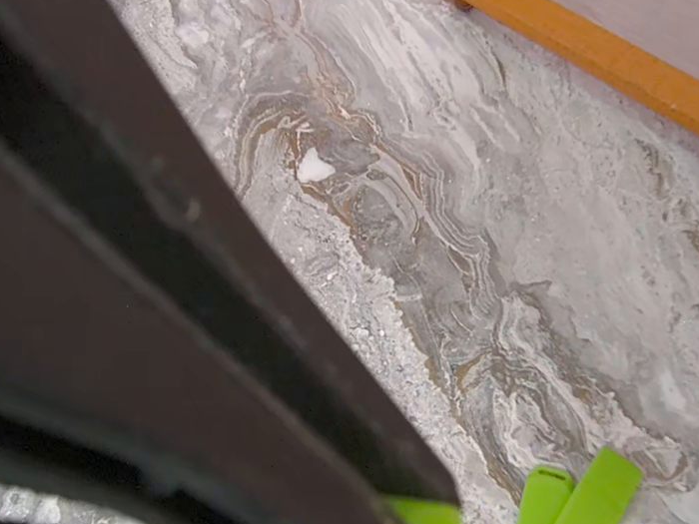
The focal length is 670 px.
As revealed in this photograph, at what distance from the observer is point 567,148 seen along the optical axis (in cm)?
33.8

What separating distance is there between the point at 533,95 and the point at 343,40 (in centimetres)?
11.4

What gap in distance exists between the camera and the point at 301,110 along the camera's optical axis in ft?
1.237

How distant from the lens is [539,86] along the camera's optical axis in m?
0.362

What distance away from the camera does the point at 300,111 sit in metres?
0.377

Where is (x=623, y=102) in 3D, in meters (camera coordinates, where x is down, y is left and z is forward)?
(-0.075, -0.141, 0.348)

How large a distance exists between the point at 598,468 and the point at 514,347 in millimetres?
60

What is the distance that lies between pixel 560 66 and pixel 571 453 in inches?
7.92

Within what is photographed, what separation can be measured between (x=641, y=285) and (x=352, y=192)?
0.143m

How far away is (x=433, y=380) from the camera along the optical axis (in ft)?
0.932

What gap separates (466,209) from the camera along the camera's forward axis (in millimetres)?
328

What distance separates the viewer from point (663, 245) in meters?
0.301

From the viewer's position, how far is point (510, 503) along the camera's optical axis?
25.3cm

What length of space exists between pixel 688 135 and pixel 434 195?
12.7cm

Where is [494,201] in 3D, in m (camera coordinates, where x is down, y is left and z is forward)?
(-0.026, -0.071, 0.328)

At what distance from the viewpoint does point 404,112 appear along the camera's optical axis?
1.201 feet

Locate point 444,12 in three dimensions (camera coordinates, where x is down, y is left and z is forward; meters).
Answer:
(-0.132, -0.056, 0.401)
